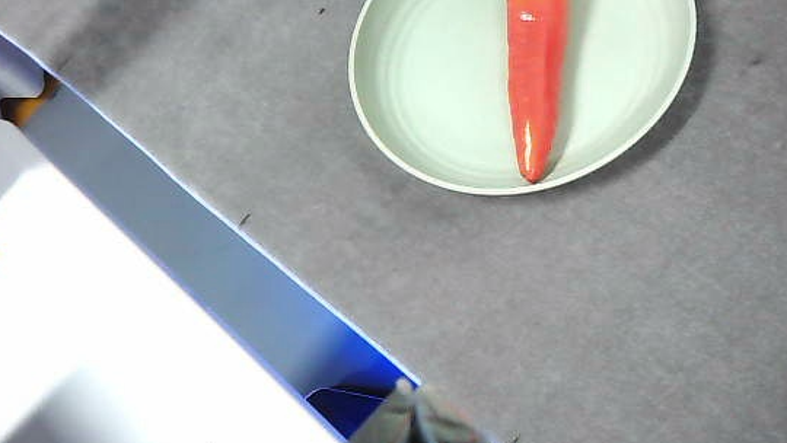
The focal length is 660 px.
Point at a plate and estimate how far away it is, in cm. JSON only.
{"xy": [427, 53], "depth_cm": 42.0}
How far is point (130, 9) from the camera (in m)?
0.50
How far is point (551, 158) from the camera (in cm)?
37.7
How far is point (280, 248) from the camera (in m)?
0.41
